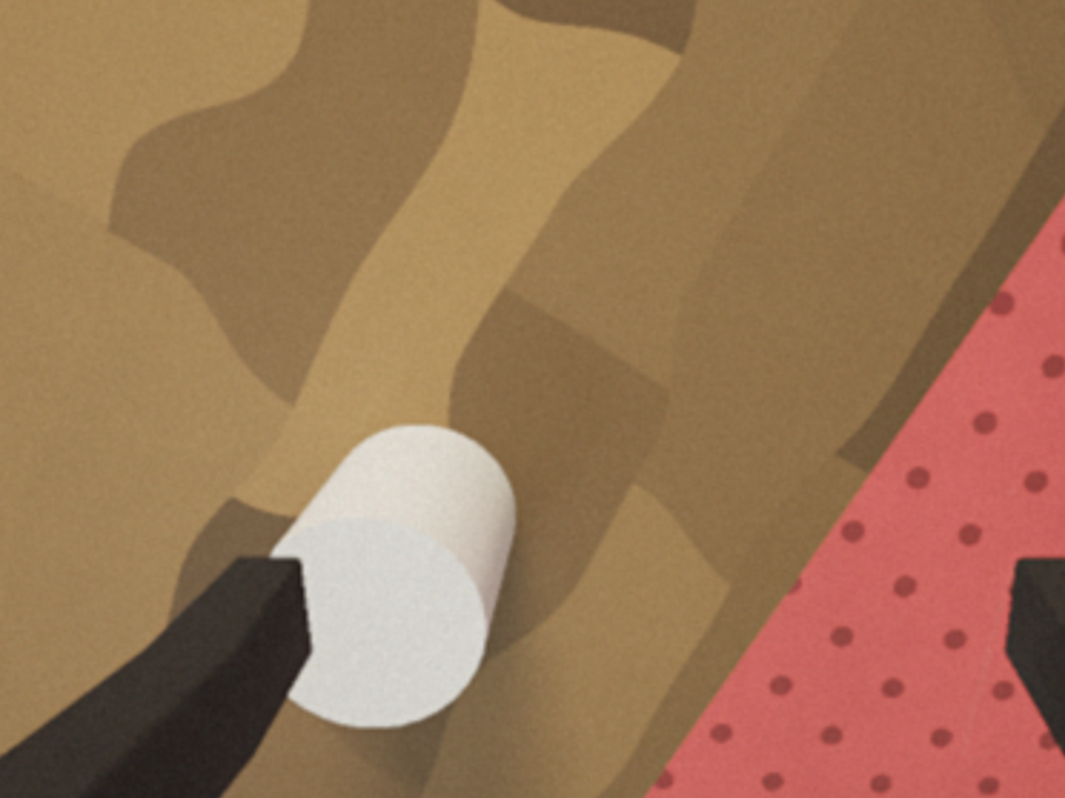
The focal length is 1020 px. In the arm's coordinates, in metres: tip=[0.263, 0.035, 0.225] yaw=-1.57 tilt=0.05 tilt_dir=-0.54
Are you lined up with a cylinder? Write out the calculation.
Cylinder: at (399, 576)
Spot straight below the gripper: (642, 339)
Gap right in the picture ≈ -0.054 m
Gap up in the picture ≈ -0.038 m
Picture right, in the arm's axes = (cos(yaw), sin(yaw)) = (cos(-1.57), sin(-1.57)) = (0.001, -1.000)
Picture up, in the arm's axes = (-sin(yaw), cos(yaw)) = (1.000, 0.001)
Move = gap right * picture right + gap up * picture up = -0.054 * (0.001, -1.000) + (-0.038) * (1.000, 0.001) = (-0.038, 0.054) m
Goal = tip + move = (0.263, 0.035) + (-0.038, 0.054) = (0.225, 0.089) m
Length of the move = sqrt((-0.038)^2 + 0.054^2) = 0.066 m
Lined up (within 0.02 m)? 0.066 >= 0.02, so no
